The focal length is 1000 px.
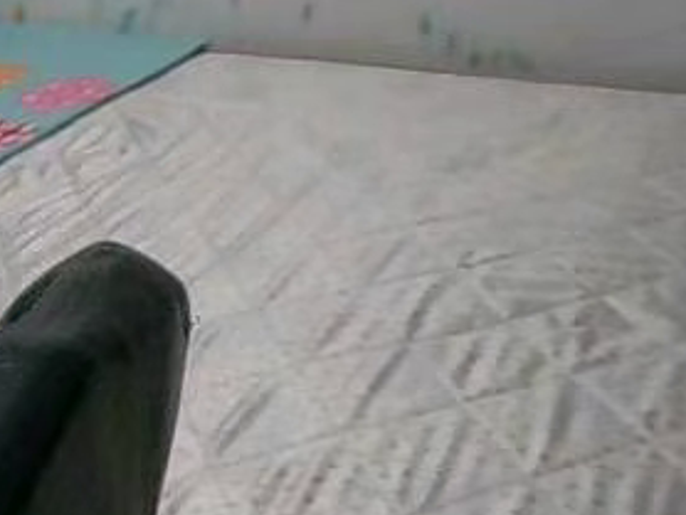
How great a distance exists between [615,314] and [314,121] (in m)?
0.555

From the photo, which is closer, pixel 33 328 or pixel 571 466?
pixel 33 328

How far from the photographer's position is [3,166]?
120.4 cm

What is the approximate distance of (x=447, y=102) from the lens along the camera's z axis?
1300 millimetres

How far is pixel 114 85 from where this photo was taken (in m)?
1.420

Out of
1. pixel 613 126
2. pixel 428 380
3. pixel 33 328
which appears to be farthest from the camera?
pixel 613 126

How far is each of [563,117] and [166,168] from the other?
1.588 ft

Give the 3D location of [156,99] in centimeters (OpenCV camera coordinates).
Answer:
(-24.9, -21.3, 137.7)

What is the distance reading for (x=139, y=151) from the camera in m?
1.212

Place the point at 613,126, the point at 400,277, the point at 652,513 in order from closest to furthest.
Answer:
the point at 652,513
the point at 400,277
the point at 613,126

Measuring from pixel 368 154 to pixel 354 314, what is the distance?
347mm

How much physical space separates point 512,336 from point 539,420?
0.357 feet

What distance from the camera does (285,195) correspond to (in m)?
1.077

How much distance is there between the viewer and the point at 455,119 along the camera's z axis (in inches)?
49.03

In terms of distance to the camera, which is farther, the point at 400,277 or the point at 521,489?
the point at 400,277

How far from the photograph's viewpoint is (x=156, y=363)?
0.299ft

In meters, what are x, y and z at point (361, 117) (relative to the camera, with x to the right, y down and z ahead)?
(0.025, -0.177, 1.265)

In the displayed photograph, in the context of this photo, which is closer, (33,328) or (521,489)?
(33,328)

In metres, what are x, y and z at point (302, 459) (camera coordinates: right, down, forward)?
(-0.027, 0.140, 0.695)

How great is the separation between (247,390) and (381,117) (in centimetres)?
57.7

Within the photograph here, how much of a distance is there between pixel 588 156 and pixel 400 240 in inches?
11.17

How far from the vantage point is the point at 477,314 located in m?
0.843

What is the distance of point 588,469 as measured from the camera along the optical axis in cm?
66.3
